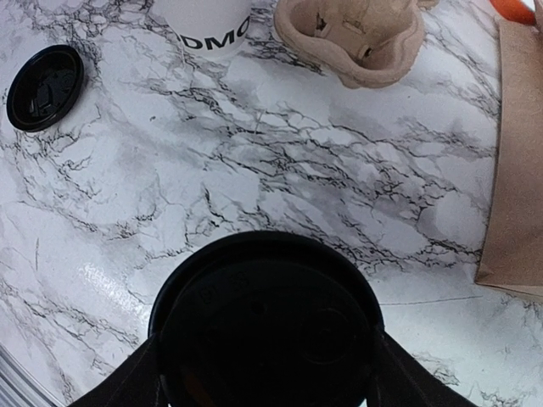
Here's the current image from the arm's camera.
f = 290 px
sensor-to-point at [310, 10] distance: 19 cm
estimated depth of the point at [316, 281]: 9 cm
the point at [50, 195] depth value: 21 cm
the point at [118, 39] depth (from camera): 23 cm
the point at [311, 206] distance from viewpoint: 21 cm
depth reading for the point at [428, 201]: 21 cm
the point at [426, 37] camera depth: 23 cm
the point at [426, 37] to the point at [50, 195] dist: 39 cm
